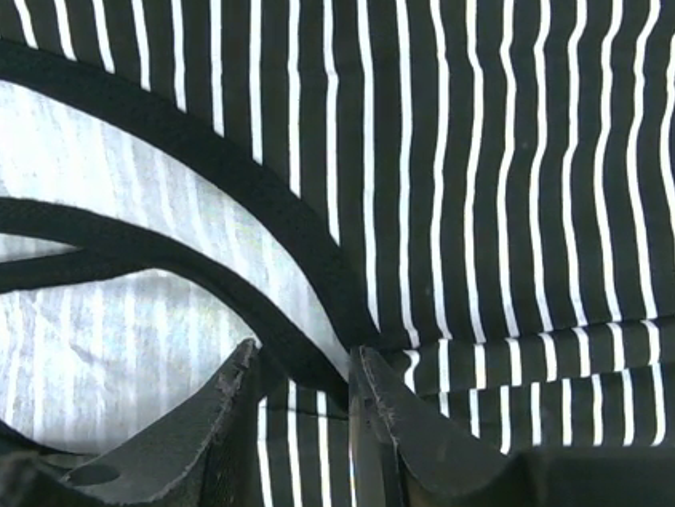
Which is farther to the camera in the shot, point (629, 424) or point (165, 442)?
point (629, 424)

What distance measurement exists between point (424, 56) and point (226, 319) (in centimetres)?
9.6

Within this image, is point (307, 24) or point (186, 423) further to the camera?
point (307, 24)

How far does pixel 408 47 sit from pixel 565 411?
4.54 inches

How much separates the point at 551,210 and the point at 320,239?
0.066 m

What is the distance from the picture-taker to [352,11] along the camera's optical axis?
0.166 meters

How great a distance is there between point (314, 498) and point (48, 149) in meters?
0.133

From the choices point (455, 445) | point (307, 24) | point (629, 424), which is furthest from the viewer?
point (629, 424)

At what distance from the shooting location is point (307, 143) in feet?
0.562

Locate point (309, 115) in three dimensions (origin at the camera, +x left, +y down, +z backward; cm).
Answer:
(0.8, -3.7, -17.0)

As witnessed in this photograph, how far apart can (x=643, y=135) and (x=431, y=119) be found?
0.201ft

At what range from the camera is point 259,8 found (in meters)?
0.161

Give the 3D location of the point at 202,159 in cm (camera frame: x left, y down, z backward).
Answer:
(3.6, -2.5, -16.9)

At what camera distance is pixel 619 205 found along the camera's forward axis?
18.2 cm

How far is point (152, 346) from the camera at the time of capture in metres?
0.195

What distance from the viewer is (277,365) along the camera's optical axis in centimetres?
18.7

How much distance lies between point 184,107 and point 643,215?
5.20 inches

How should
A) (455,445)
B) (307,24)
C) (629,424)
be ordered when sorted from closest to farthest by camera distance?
(455,445) < (307,24) < (629,424)

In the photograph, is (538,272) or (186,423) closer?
(186,423)

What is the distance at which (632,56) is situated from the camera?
17.5 cm

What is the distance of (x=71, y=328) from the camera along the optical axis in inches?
7.63

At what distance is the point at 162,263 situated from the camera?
0.181 metres

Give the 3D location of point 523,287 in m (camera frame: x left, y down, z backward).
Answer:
(-0.054, 0.010, -0.182)
